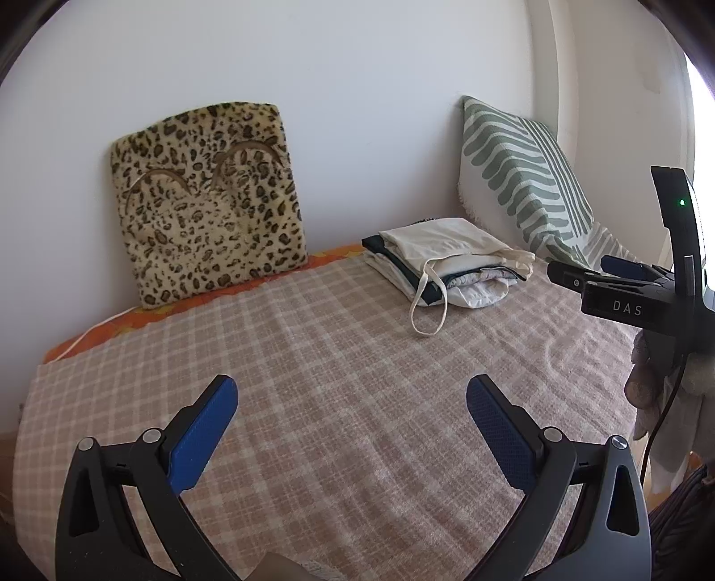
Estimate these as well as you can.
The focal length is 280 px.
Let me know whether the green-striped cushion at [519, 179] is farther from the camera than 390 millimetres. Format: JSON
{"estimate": true}

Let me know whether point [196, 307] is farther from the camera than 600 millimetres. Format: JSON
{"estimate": false}

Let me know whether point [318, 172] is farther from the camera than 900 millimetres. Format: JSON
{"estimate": false}

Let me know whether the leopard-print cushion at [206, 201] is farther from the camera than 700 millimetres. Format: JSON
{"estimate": false}

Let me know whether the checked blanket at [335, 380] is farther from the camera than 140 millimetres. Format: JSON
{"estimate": true}

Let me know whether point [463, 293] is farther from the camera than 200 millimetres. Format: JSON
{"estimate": true}

